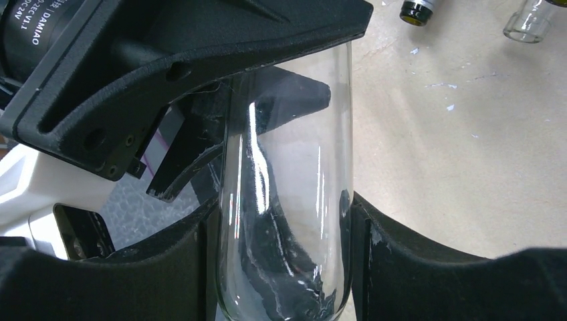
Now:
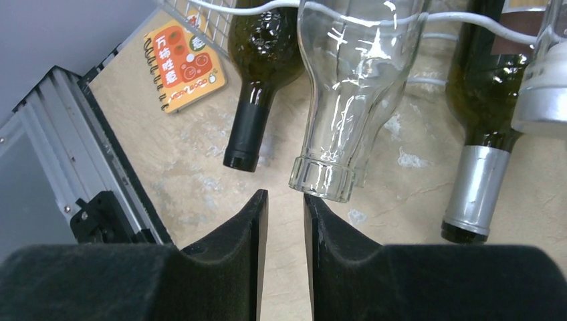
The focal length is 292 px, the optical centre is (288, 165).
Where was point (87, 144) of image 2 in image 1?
out of view
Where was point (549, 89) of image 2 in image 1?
out of view
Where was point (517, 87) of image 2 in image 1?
out of view
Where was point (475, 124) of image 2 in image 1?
out of view
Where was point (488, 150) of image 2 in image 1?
out of view
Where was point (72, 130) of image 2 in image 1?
out of view
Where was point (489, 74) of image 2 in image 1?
out of view
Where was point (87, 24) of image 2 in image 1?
out of view
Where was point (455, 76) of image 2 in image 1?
out of view
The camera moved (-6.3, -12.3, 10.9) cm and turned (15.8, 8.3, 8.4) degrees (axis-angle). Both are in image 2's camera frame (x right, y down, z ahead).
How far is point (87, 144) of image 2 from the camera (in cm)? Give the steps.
In image 1: out of view, so can't triangulate
Depth by eye ≈ 37.2 cm
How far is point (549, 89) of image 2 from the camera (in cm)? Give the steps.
In image 1: out of view, so can't triangulate
Depth by eye ≈ 10.6 cm
